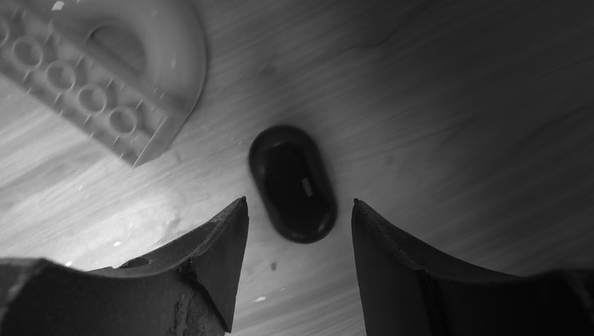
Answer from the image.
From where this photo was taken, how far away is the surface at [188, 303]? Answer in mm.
69 millimeters
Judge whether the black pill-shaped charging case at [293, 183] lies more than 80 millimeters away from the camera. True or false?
true
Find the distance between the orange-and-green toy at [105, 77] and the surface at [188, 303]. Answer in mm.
121 millimeters
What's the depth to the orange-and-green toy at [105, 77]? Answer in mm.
139 millimeters
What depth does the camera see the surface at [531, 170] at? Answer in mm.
175 millimeters
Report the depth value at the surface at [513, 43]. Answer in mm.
160 millimeters
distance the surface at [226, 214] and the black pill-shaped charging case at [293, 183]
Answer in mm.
46 millimeters
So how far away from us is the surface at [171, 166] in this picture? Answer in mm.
176 millimeters
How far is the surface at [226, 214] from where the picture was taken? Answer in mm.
119 millimeters
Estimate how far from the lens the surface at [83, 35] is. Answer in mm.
151 millimeters
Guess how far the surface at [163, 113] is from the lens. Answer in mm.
139 millimeters
